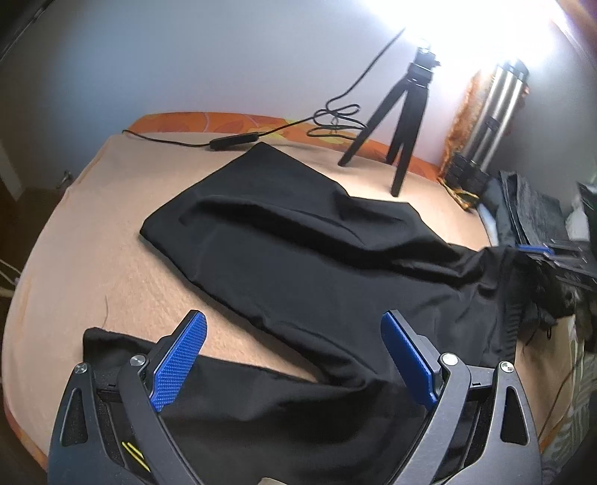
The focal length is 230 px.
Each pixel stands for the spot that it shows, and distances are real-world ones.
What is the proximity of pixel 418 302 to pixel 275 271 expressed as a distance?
5.69 inches

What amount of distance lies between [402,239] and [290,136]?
0.232 meters

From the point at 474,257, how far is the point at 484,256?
0.078 feet

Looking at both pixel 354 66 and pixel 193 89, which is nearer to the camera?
pixel 354 66

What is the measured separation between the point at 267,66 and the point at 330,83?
0.347ft

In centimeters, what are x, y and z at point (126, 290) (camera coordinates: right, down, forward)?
(-15.6, 4.0, 16.9)

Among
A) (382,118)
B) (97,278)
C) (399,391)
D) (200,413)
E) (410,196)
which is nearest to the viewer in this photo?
(200,413)

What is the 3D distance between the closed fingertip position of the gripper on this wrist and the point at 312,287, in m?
0.070

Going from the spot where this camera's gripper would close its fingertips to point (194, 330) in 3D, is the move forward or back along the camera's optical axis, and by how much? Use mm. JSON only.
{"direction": "back", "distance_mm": 32}

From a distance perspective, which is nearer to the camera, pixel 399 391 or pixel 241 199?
pixel 399 391

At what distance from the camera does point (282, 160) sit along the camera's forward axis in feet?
0.920

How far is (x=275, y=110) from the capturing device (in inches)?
13.96

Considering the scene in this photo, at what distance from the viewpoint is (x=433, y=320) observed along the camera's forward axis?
0.638 ft

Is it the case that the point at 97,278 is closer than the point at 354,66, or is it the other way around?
the point at 97,278

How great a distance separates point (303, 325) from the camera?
176 millimetres

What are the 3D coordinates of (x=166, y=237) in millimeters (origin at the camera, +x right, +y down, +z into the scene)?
(-122, -10, 196)

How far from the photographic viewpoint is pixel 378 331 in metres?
0.184

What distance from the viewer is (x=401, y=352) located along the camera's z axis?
85 millimetres

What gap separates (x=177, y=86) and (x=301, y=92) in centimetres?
23.4

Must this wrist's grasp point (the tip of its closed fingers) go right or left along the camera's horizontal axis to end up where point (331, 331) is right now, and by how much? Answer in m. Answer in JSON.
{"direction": "right", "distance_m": 0.030}

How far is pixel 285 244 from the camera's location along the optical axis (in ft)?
0.719

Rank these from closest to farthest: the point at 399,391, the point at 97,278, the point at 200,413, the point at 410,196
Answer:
the point at 200,413
the point at 399,391
the point at 97,278
the point at 410,196

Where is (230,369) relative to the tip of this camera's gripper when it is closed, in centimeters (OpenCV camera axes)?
(-4.6, 5.3, 1.4)

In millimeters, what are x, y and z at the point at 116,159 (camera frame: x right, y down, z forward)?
(-276, -136, 259)

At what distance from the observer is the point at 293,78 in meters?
0.300

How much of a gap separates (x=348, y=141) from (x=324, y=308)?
0.286 meters

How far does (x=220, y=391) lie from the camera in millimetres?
129
